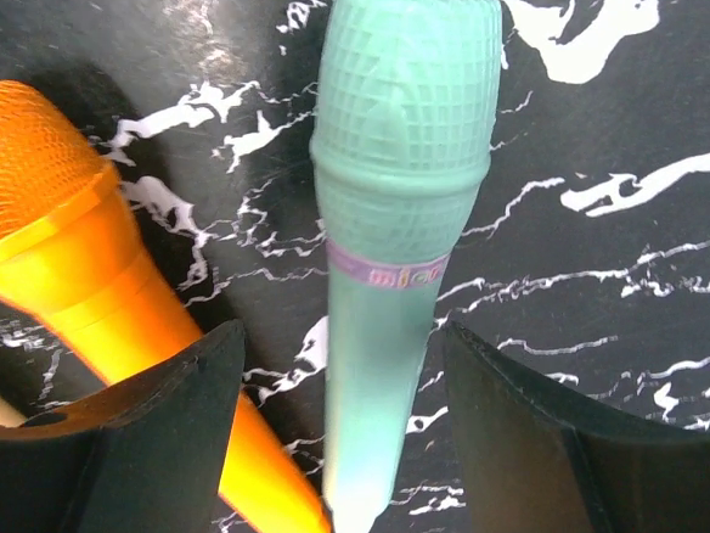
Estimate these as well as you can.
<question>What's the front-to-back distance from the point at [300, 112] to the point at [251, 243], relative to the camera? A rough figure will do.</question>
<answer>25 millimeters.</answer>
<question>Estimate the distance from the camera to the point at [225, 381]. A rough figure will do.</question>
<answer>126 millimeters.</answer>
<question>Estimate how far from the lens the point at [336, 464] is. A rough figure will do.</question>
<answer>196 millimeters.</answer>
<question>Identify whichever of the point at [86, 237] and the point at [199, 190] lies farther from the camera.</question>
<answer>The point at [199, 190].</answer>
<question>What is the distance between the point at [336, 464] and the point at [300, 112], measured point to point? A rough figure will do.</question>
<answer>139 millimeters.</answer>
